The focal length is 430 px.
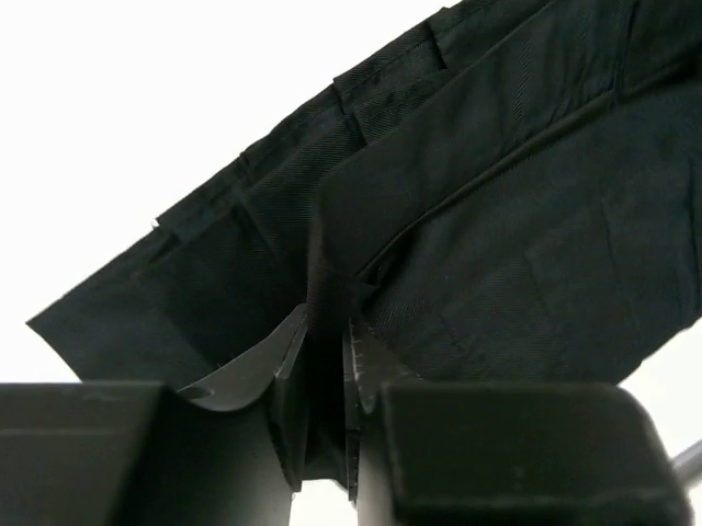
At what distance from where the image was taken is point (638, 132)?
0.754 feet

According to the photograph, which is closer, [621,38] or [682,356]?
[621,38]

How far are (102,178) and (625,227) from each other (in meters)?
0.267

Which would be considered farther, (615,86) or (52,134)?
(615,86)

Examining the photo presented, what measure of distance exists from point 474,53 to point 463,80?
1.5 cm

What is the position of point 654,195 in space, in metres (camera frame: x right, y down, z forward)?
(0.174, -0.040, 0.238)

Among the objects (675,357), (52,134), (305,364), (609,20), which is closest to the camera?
(305,364)

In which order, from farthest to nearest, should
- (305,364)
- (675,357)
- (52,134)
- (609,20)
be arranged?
1. (675,357)
2. (609,20)
3. (52,134)
4. (305,364)

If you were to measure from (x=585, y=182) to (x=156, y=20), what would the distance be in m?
0.221

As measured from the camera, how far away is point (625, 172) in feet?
0.764

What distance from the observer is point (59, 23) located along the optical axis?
0.553 ft

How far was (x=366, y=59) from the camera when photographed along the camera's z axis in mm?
195

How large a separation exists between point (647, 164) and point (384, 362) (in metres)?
0.226

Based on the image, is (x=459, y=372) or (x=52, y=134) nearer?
(x=52, y=134)

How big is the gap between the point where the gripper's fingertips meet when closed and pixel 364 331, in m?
0.036

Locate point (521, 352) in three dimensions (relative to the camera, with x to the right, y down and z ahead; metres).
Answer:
(0.097, 0.046, 0.232)

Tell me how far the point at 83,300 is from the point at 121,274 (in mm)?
20

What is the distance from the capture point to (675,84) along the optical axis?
0.743ft

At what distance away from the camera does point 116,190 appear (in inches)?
7.25

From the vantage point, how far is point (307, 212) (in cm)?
19.6

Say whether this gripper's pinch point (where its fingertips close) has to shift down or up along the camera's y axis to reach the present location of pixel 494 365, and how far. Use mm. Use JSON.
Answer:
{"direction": "down", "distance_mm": 36}

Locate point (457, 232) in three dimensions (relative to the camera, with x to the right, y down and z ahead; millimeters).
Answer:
(57, -17, 214)

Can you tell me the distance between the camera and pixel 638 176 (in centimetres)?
23.4

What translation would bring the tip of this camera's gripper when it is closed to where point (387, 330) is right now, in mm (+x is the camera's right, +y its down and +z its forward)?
(27, 14, 57)

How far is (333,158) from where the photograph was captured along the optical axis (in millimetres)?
196

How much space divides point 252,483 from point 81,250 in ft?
0.539

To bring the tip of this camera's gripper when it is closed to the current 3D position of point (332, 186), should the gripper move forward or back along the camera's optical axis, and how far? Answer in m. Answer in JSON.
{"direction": "forward", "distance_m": 0.040}
